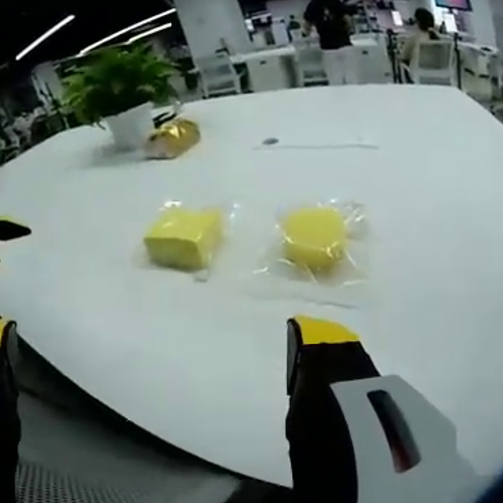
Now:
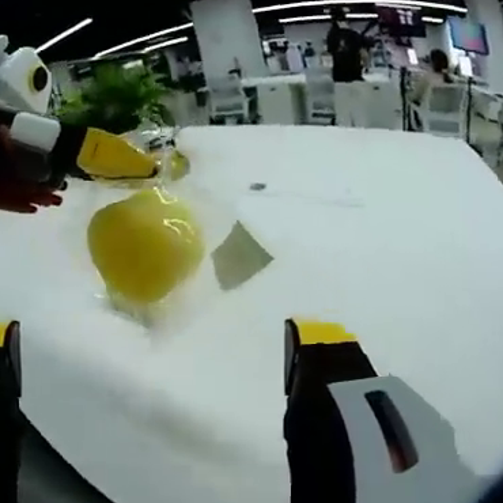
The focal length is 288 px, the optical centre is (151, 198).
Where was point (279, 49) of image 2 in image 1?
[263, 25]
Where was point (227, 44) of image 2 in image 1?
[211, 25]
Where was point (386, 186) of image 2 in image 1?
[391, 130]
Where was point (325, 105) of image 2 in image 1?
[316, 73]
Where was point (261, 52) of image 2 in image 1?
[245, 29]
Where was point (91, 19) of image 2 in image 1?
[74, 16]
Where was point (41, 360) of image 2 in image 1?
[87, 327]
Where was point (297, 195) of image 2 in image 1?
[309, 144]
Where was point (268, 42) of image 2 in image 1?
[251, 20]
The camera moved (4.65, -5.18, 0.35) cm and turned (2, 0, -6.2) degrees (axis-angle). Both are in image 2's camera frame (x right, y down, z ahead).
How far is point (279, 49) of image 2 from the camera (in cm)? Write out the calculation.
Match in image 1: (263, 25)
Lens distortion: too large to triangulate
Depth ≈ 449.6 cm
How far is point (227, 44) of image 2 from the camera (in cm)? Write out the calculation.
Match in image 1: (211, 25)
Lens distortion: too large to triangulate
Depth ≈ 467.8 cm
